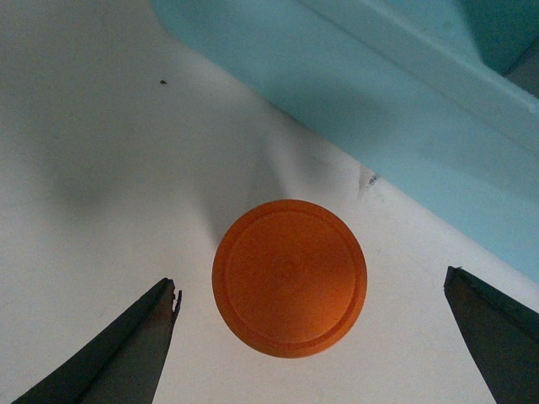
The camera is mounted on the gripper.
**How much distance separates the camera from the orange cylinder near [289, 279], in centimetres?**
around 9.9 cm

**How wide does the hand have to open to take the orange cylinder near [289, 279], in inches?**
around 1.8 in

